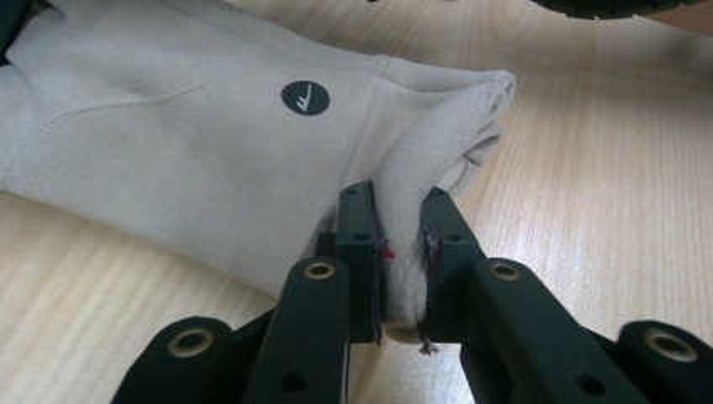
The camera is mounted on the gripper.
Give me the width of the round dark logo, please. I need it in mm.

~19 mm.

Quick one: depth of the round dark logo, in mm?

~153 mm.

